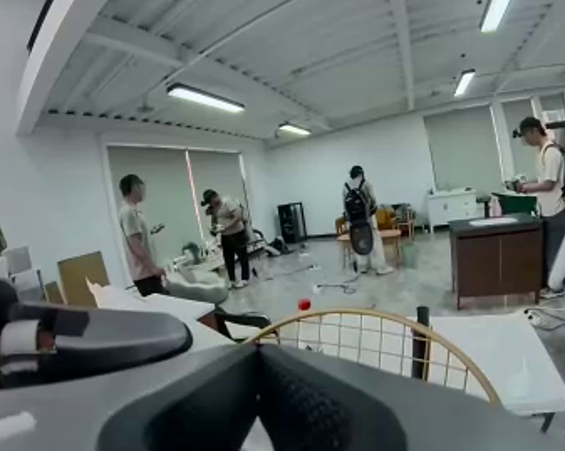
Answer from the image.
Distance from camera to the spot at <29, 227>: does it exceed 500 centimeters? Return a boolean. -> false
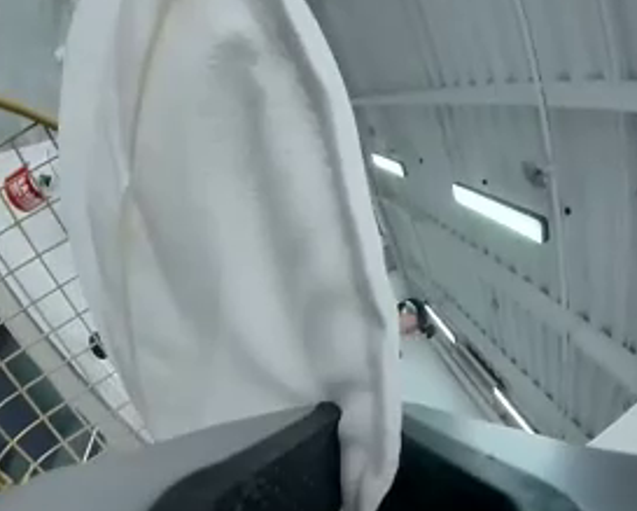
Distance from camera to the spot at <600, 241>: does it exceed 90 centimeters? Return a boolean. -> true
